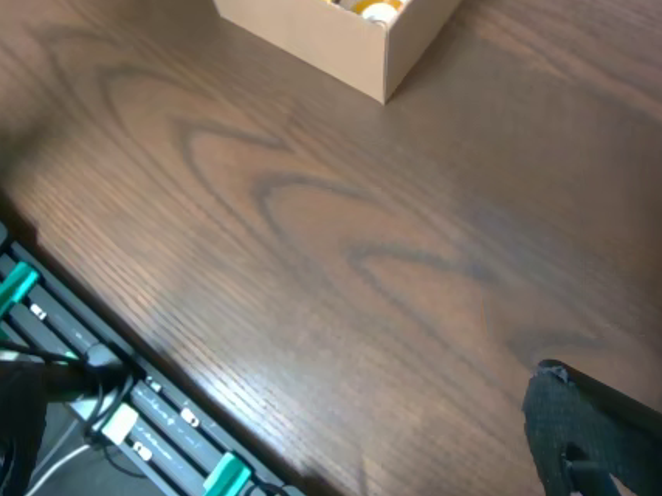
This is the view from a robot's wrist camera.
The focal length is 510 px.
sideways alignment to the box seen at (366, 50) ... 0.067m to the right.
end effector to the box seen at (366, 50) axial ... 0.341m.
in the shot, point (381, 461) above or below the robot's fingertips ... Below.
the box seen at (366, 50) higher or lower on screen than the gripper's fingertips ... Higher.
